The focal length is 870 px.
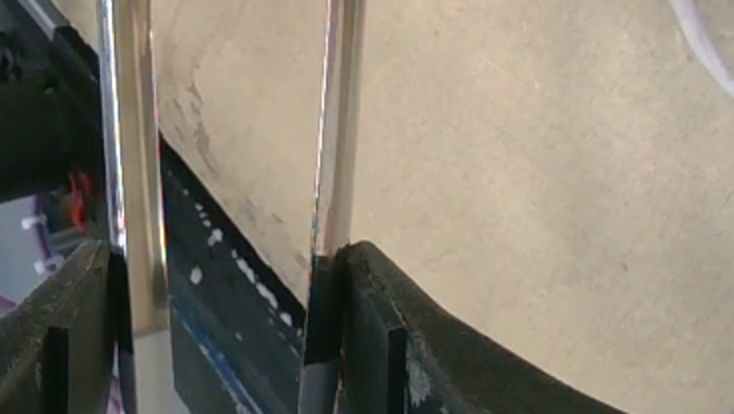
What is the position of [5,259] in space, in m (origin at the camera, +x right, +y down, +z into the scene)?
(-0.262, 0.038, 0.597)

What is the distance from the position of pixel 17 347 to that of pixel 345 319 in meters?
0.058

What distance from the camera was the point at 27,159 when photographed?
0.418 metres

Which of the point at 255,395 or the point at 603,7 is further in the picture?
the point at 255,395

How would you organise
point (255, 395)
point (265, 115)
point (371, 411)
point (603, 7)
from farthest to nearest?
1. point (255, 395)
2. point (265, 115)
3. point (603, 7)
4. point (371, 411)

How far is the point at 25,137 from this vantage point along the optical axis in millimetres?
418

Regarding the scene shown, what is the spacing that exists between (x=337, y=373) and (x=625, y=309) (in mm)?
112

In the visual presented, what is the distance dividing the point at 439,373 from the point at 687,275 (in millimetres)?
137

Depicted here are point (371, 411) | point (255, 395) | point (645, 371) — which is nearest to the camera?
point (371, 411)

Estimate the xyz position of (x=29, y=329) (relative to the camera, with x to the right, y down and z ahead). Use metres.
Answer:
(-0.040, 0.014, 0.097)

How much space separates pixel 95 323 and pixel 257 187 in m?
0.229

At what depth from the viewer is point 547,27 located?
219 millimetres

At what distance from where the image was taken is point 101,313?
11.7cm

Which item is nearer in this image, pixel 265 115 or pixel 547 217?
pixel 547 217

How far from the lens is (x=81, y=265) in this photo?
0.407 feet

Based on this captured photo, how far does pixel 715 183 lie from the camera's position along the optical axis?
0.198 m

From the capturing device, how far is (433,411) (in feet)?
0.271

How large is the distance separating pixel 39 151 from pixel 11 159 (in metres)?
0.015

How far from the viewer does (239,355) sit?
14.98 inches

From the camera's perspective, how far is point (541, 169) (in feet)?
0.764

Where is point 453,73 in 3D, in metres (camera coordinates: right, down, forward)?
(0.023, -0.038, 0.246)
